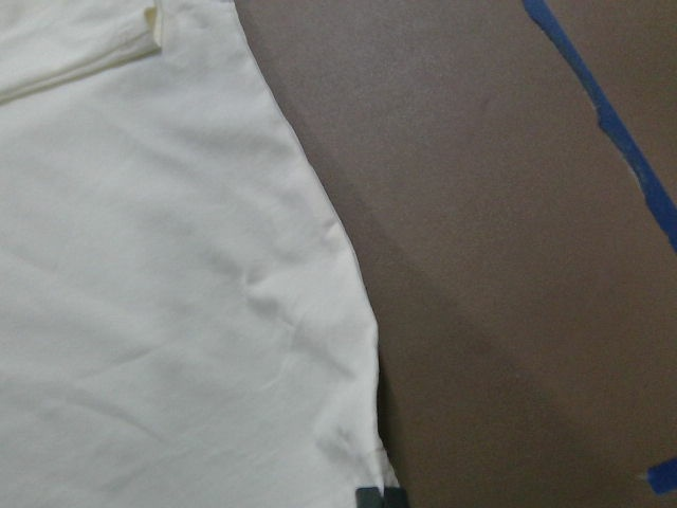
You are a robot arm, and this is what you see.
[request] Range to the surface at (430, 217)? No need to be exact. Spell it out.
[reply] twenty-three centimetres
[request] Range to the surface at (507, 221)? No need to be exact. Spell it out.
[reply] twenty-two centimetres
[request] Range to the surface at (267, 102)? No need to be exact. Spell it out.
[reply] twenty-five centimetres
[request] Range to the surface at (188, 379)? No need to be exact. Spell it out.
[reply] twenty-three centimetres
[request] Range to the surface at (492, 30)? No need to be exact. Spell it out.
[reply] twenty-four centimetres
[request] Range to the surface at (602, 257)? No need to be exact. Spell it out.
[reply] twenty-one centimetres
